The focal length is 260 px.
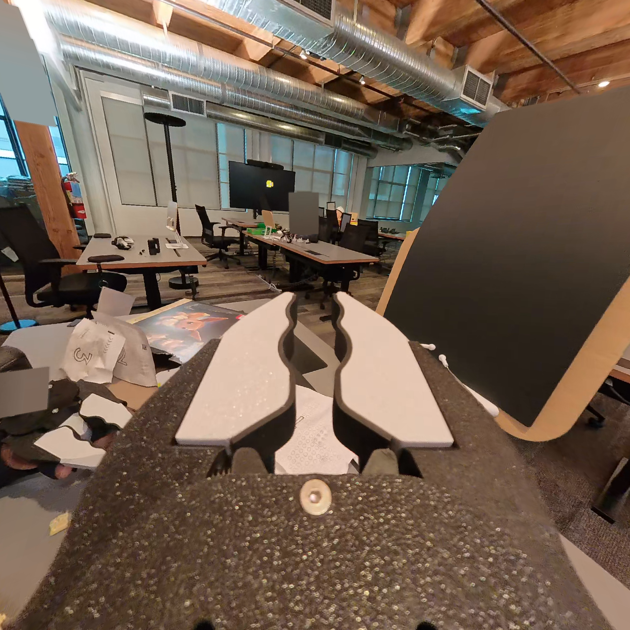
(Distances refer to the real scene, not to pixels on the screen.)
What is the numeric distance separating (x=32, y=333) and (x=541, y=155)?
1.17m

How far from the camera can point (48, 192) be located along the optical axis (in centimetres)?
224.4

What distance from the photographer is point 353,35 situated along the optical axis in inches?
98.17

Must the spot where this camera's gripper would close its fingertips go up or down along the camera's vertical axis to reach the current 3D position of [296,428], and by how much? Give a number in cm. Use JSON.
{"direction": "down", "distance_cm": 20.0}

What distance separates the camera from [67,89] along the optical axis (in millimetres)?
3976

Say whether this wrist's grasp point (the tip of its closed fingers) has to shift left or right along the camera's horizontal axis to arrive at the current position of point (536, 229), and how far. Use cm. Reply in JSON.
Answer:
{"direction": "right", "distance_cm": 29.1}

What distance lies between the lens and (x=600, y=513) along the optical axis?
1.23m

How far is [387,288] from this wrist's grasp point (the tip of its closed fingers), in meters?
0.43

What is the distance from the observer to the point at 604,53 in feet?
11.72

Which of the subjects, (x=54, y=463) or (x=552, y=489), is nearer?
(x=54, y=463)

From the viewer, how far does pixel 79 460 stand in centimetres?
28.6

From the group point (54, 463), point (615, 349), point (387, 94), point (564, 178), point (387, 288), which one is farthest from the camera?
point (387, 94)

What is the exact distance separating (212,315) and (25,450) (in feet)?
1.57

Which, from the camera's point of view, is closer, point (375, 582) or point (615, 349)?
point (375, 582)

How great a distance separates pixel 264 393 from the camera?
2.93 inches

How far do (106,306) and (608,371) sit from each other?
86.95 inches

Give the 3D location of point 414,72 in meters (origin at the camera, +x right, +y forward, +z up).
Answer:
(1.136, 3.024, 2.780)

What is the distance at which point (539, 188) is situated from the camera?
0.36m

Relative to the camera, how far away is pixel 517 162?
0.40 metres

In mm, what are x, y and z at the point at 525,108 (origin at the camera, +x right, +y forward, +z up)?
(335, 421, 328)

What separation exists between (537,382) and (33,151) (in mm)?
3409

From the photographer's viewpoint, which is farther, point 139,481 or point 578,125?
point 578,125

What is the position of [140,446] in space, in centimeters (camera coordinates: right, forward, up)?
(-4.0, 6.1, -3.0)

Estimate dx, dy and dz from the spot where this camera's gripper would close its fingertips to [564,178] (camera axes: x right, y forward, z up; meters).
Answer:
(0.321, 0.196, 0.166)

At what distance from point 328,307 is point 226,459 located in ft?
10.72

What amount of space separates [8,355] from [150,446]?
354 mm

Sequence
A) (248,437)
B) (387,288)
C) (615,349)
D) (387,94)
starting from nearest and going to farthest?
(248,437) < (615,349) < (387,288) < (387,94)
